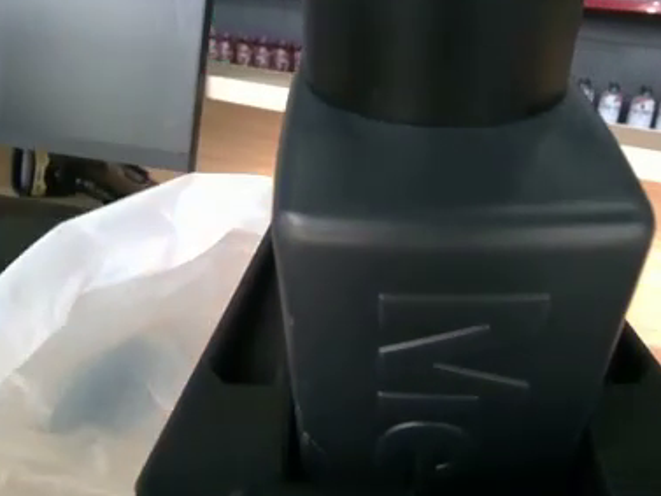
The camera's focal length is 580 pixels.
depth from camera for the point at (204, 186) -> around 22.8 cm
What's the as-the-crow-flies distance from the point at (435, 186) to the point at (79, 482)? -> around 27.7 cm
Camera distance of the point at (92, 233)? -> around 20.3 cm
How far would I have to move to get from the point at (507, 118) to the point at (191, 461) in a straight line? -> around 5.4 cm
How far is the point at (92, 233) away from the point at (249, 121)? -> around 36.5 cm
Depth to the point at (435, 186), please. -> around 5.4 cm
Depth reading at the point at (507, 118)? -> around 6.1 cm
